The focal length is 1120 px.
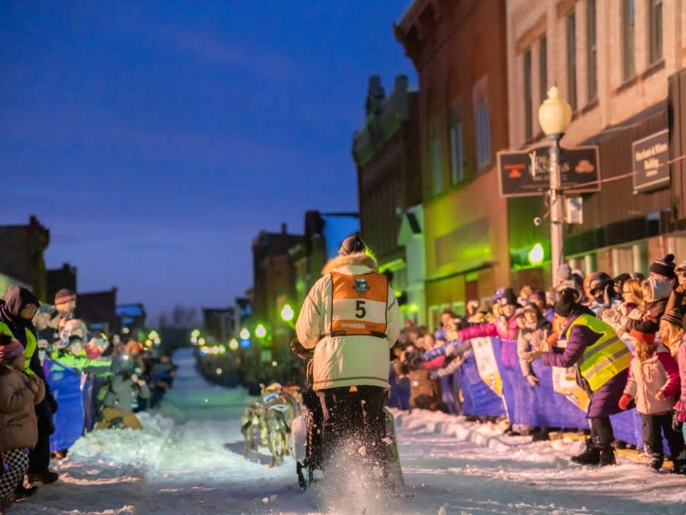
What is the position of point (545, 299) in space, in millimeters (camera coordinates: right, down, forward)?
(2884, 591, 15911)

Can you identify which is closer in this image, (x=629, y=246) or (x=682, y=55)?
(x=682, y=55)

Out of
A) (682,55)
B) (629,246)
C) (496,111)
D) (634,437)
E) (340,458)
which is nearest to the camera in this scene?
(340,458)

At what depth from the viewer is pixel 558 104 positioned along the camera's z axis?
15341mm

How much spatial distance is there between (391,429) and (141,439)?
744 cm

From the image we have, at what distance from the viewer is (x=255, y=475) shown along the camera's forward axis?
11.3m

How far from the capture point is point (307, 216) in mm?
71236

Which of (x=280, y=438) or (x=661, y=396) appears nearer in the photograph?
(x=661, y=396)

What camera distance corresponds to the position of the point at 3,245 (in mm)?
61061

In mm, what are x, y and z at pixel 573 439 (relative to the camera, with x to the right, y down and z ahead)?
(2640, 2089, 12831)

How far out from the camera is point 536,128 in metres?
25.1

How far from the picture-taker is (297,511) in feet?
26.4

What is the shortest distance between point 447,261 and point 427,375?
1442 cm

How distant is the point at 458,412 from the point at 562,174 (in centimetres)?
414

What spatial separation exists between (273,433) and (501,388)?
3917 millimetres

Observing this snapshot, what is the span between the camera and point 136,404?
22.5 meters

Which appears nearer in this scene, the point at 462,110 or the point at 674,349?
the point at 674,349

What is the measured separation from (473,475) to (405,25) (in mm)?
27162

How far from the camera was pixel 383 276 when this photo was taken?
868 centimetres

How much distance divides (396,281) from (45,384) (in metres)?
32.6

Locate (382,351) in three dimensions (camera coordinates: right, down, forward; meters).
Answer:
(0.30, 0.72, 8.59)

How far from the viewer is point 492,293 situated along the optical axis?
91.8ft

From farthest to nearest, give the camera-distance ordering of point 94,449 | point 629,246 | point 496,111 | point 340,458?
point 496,111
point 629,246
point 94,449
point 340,458
